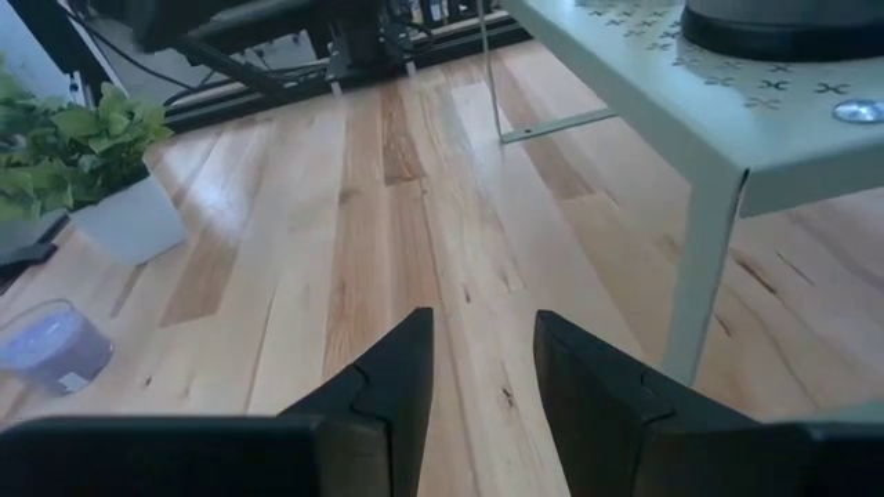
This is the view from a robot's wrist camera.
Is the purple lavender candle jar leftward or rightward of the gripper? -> left
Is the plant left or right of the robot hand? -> left
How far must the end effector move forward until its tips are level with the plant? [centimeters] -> 23.0
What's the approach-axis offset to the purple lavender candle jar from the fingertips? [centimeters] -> 14.8
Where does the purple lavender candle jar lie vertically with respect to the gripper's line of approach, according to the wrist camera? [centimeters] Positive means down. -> 10.4
